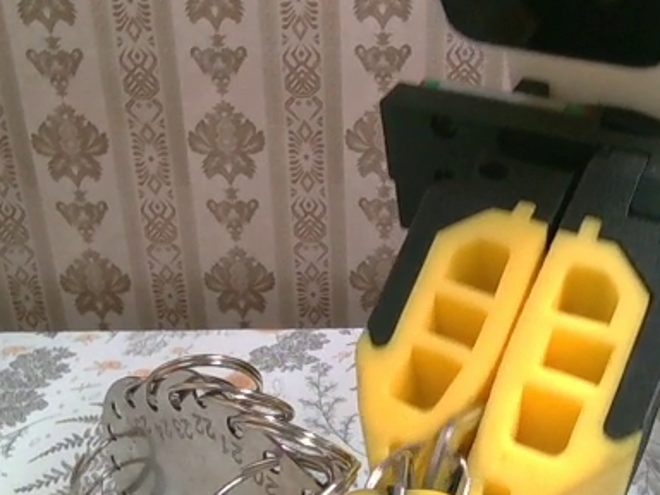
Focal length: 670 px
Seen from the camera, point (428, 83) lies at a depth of 0.16 m.
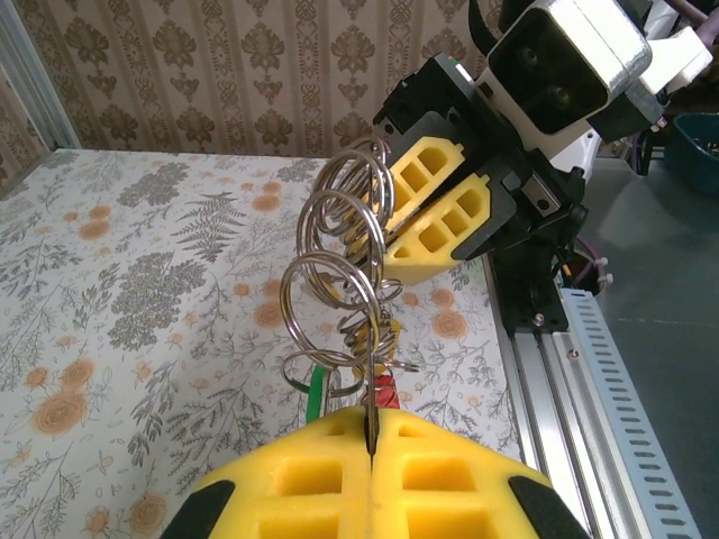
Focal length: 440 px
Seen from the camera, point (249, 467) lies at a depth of 0.07 m.
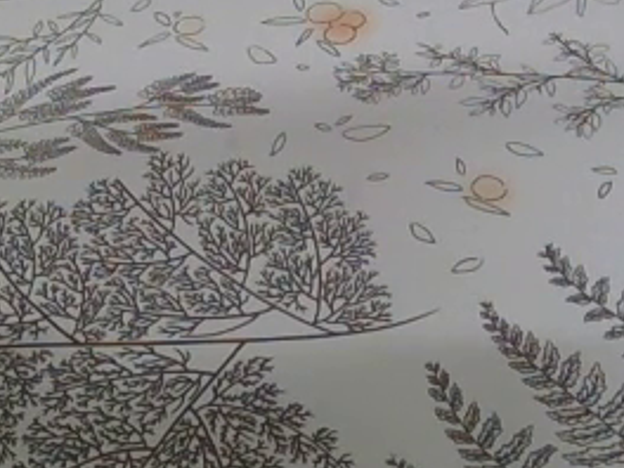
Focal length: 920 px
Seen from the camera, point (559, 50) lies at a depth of 0.24 m.
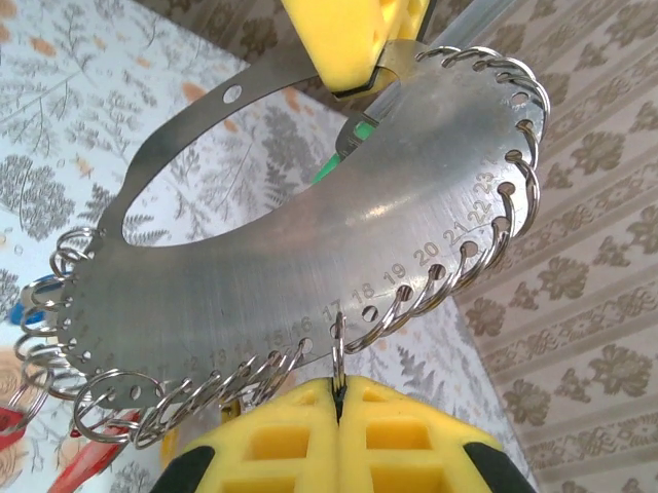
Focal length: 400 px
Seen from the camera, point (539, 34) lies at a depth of 0.69 m.
